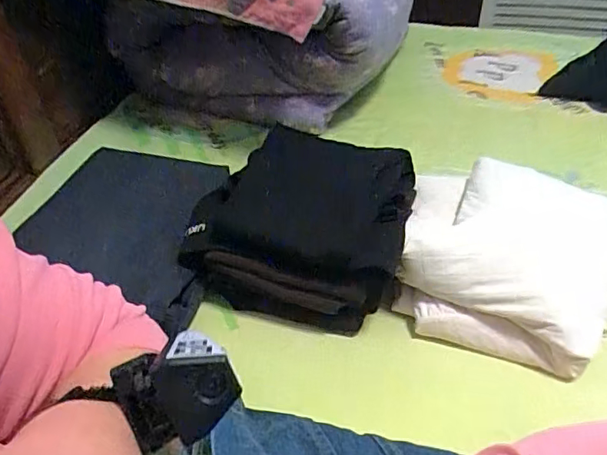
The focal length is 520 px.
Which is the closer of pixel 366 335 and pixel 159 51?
pixel 366 335

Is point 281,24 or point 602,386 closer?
point 602,386

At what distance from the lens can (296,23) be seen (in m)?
0.716

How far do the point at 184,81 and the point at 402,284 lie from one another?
0.580 m

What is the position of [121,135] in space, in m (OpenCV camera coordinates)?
(-0.351, -0.177, 0.997)

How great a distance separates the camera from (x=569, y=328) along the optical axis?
58.2cm

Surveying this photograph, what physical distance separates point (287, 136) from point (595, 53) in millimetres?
716

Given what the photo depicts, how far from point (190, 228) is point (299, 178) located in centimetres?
20.7

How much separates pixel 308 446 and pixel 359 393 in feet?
0.665

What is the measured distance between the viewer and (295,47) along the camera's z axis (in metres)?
0.801

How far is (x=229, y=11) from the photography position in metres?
0.793

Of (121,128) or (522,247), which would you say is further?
(121,128)

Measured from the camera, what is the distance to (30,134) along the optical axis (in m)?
0.846

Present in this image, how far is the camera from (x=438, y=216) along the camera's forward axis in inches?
27.65

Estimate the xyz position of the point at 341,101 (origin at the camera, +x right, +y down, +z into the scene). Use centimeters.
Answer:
(7.4, -24.4, 100.2)

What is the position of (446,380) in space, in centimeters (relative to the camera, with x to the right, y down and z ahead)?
(17.3, 18.5, 62.5)

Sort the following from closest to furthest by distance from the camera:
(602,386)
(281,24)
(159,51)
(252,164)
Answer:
(602,386) < (281,24) < (252,164) < (159,51)

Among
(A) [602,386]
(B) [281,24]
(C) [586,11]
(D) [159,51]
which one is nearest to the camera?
(A) [602,386]

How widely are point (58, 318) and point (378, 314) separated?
0.459m

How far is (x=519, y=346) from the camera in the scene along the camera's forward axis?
1.990 ft

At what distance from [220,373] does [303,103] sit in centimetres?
78.2

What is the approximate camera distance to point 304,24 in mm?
725

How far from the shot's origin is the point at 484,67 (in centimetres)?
122.1
